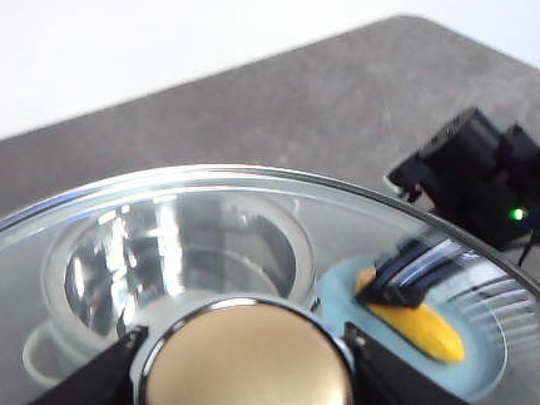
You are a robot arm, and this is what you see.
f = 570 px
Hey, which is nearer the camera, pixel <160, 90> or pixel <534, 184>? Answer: pixel <534, 184>
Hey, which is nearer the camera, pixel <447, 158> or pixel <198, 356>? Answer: pixel <198, 356>
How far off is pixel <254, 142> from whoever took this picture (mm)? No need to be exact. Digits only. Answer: 864
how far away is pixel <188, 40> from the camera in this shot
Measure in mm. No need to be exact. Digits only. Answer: 973
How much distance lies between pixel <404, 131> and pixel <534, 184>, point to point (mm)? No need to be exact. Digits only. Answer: 431
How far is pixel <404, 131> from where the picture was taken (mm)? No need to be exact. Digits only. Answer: 898
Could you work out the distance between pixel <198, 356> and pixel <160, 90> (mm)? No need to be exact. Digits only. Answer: 918
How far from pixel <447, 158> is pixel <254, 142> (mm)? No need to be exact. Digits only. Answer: 410
